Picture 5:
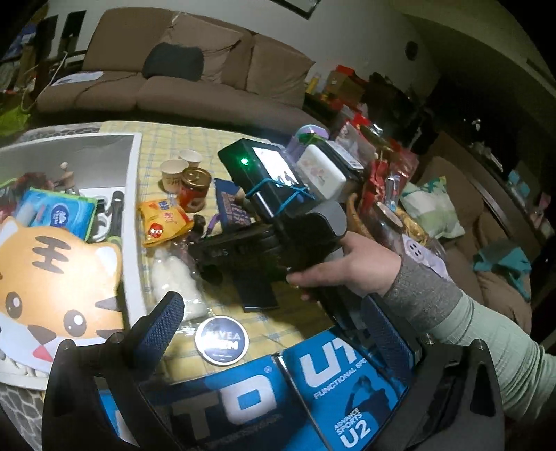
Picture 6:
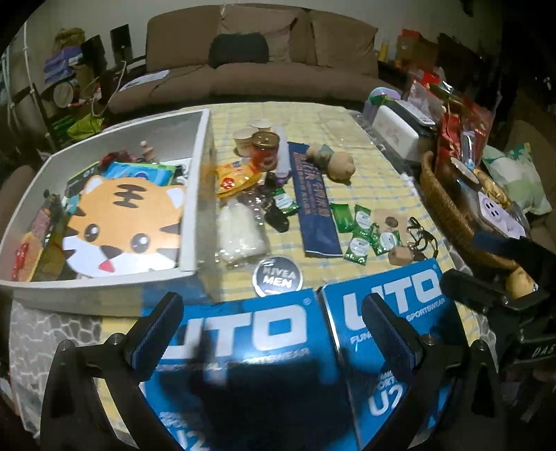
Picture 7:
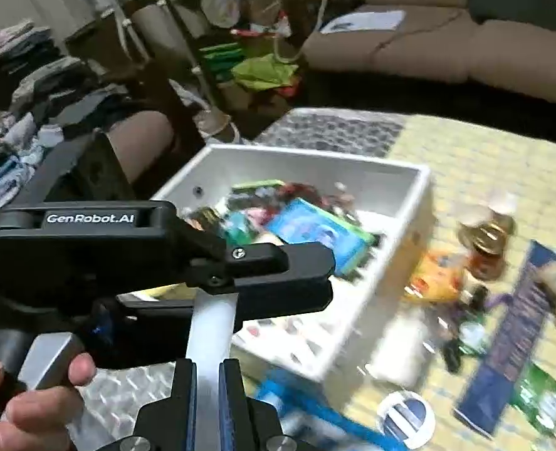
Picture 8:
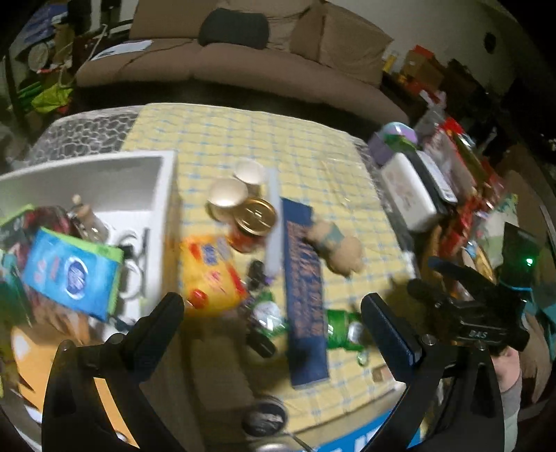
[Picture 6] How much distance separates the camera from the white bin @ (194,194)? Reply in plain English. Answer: About 0.184 metres from the camera.
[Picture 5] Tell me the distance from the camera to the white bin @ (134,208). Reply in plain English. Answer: Depth: 0.160 metres.
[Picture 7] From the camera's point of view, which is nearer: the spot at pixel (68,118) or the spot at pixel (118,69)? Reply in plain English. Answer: I'd say the spot at pixel (68,118).
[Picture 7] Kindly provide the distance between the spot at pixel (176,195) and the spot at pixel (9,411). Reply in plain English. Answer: My estimate is 0.549 metres.
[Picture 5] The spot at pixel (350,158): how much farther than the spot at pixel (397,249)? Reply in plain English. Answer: Depth difference is 0.126 metres.
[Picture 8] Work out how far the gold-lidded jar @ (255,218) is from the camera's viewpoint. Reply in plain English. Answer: Looks like 0.241 metres.
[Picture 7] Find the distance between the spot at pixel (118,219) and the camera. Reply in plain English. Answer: About 0.137 metres.
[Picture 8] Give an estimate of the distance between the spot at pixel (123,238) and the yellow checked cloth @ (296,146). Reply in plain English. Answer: I get 0.365 metres.
